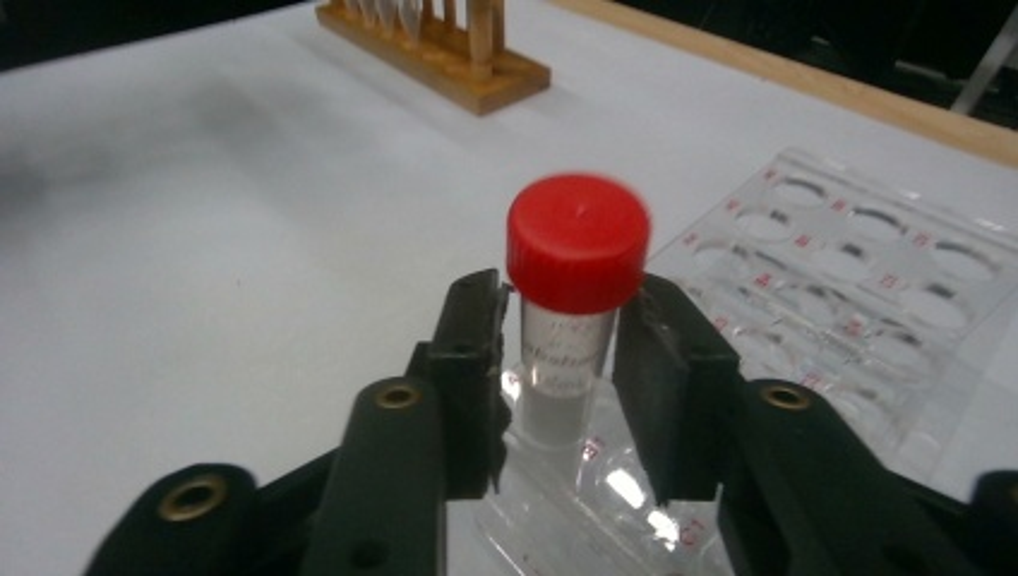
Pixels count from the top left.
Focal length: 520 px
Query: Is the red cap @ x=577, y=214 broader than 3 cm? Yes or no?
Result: No.
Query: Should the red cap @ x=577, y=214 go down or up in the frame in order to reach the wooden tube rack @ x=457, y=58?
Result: Up.
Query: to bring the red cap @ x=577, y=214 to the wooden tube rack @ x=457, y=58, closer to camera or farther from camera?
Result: Farther.
